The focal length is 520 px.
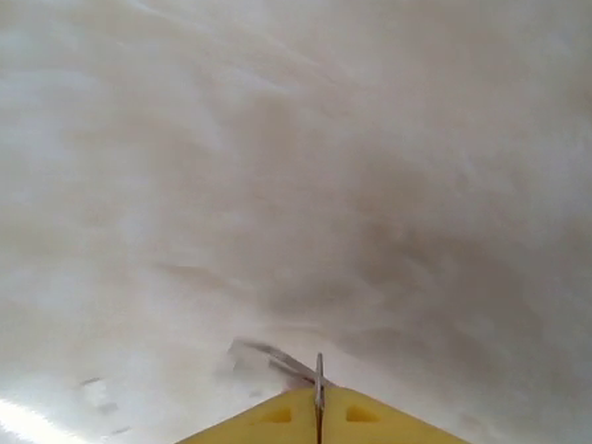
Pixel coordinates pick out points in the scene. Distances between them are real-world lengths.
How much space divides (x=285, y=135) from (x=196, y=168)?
0.100 ft

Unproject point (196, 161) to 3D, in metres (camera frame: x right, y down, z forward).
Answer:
(-0.032, -0.020, 0.168)

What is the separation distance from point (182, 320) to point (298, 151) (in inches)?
2.57

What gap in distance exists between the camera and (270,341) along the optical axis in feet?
0.55

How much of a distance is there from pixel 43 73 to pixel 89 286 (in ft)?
0.23

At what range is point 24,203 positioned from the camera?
165 millimetres

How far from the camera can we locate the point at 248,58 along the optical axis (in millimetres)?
170

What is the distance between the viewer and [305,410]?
81mm

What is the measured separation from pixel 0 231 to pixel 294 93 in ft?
0.33

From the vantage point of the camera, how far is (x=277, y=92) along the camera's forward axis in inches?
6.71

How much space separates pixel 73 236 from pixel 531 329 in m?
0.15

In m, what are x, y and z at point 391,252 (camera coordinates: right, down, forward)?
(0.031, 0.010, 0.171)

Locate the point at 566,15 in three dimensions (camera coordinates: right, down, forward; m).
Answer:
(0.095, -0.072, 0.177)

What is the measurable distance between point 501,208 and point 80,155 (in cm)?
13.9

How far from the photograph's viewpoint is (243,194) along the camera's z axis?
0.554 ft

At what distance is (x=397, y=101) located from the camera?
173 mm

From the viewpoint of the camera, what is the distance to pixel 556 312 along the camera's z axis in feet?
0.57

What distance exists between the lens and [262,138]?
170mm
